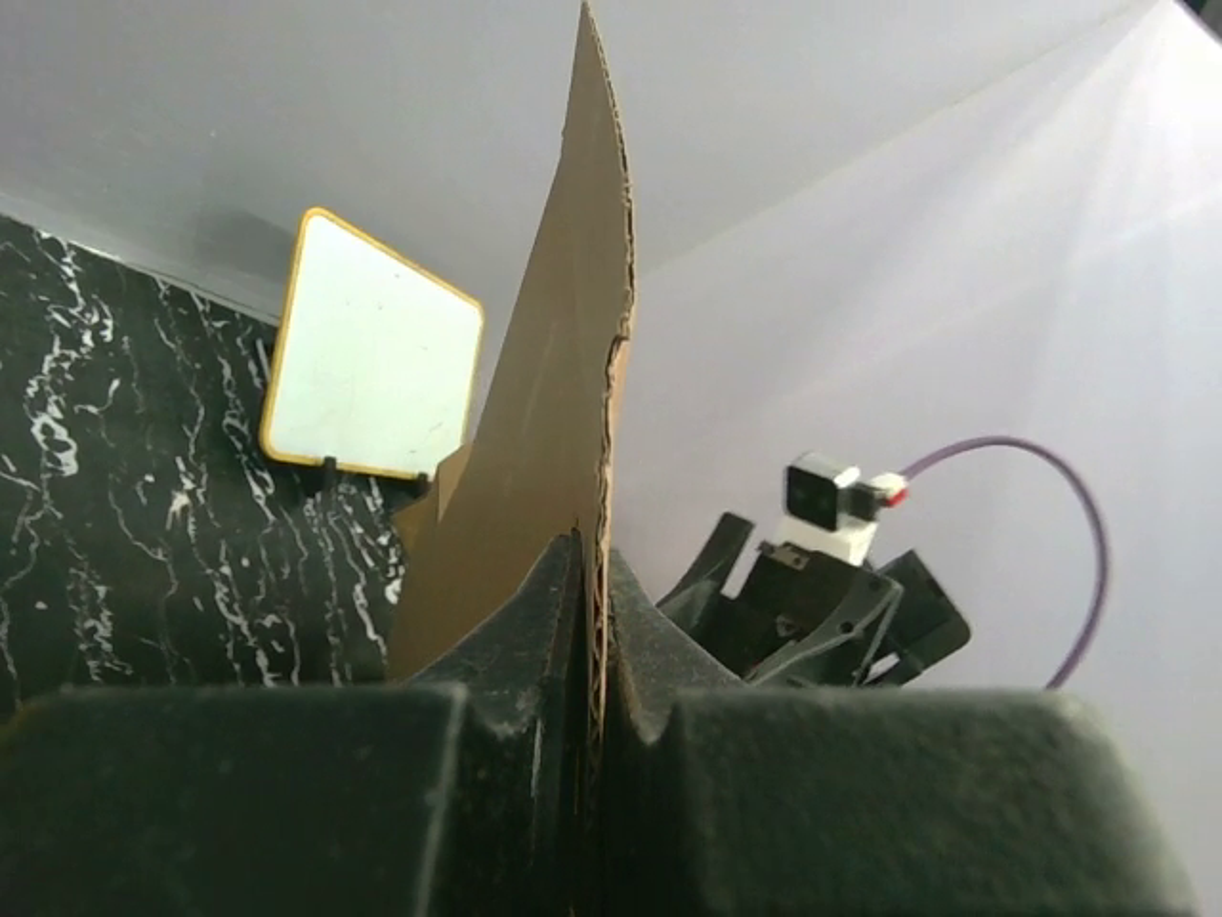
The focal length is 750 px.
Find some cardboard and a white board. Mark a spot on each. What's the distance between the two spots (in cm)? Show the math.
Cardboard: pixel (537, 438), depth ≈ 18.3 cm
White board: pixel (379, 339), depth ≈ 70.7 cm
Gap in the image plane ≈ 22.2 cm
Depth gap = 70.7 − 18.3 = 52.4 cm
Total distance = √(gap in the image plane² + depth gap²) = √(22.2² + 52.4²) = 56.9 cm
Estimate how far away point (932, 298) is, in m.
0.833
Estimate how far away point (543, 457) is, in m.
0.178
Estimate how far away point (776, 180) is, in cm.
90.4
